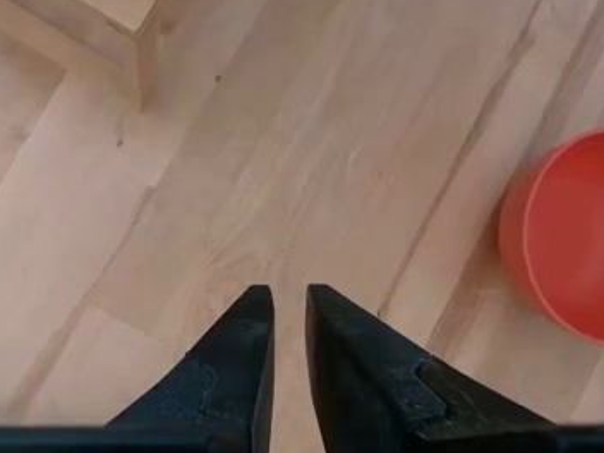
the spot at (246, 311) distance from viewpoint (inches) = 3.4
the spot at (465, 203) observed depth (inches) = 17.6
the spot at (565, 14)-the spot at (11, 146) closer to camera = spot at (11, 146)
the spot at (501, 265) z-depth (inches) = 17.9
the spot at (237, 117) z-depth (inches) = 15.8
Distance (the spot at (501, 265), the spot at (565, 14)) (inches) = 8.4
